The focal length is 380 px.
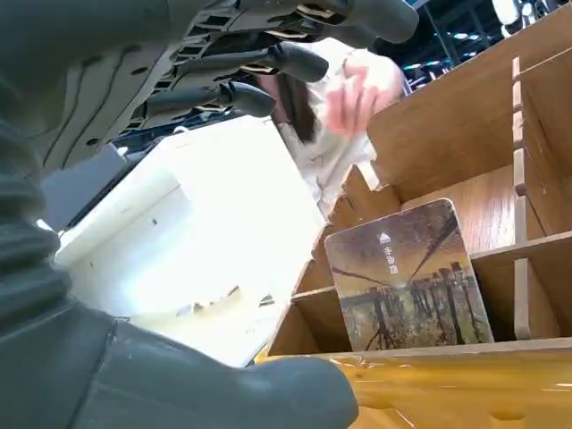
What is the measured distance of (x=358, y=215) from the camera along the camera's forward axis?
22.4cm

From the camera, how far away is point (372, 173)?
26.6 cm

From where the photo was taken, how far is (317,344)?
0.555 ft

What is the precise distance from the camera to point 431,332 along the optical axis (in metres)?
0.12

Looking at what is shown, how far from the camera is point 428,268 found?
12.0 cm

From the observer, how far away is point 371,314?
13.3cm

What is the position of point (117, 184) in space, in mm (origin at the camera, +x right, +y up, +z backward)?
(-222, 40, -532)

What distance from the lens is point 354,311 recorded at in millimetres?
137

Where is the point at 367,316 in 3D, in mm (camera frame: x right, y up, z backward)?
(29, -36, -134)

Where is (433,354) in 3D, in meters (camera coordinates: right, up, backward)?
(0.040, -0.038, -0.099)

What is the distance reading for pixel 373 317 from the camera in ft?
0.43

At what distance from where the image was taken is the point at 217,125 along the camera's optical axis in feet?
1.69
